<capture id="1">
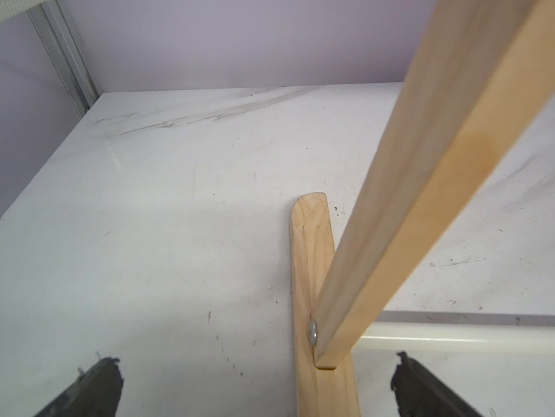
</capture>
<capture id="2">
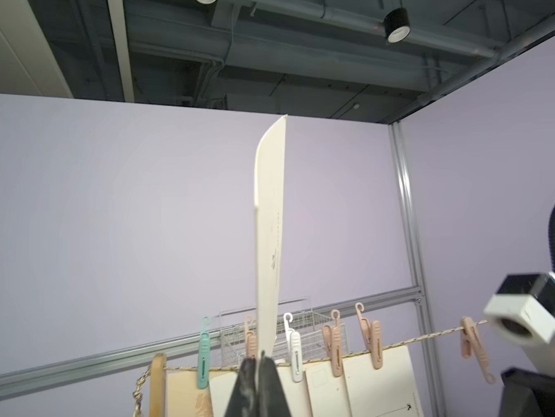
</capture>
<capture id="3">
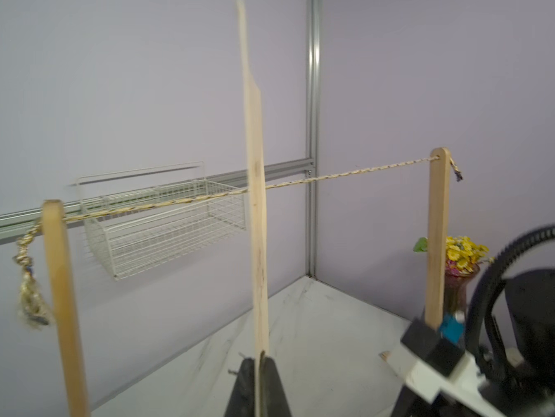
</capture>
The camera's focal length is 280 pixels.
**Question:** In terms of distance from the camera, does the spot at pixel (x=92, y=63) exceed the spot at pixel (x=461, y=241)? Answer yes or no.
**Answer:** No.

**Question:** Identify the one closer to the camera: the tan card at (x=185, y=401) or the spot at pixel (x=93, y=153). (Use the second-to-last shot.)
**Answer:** The tan card at (x=185, y=401).

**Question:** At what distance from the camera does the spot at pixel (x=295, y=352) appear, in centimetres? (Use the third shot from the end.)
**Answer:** 15.7 centimeters.

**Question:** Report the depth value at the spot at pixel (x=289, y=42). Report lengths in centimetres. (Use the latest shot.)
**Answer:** 78.7 centimeters.

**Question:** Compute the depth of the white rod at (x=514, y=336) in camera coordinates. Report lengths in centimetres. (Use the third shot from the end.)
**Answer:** 15.8 centimeters.

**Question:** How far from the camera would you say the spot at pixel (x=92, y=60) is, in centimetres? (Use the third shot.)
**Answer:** 45.8 centimeters.

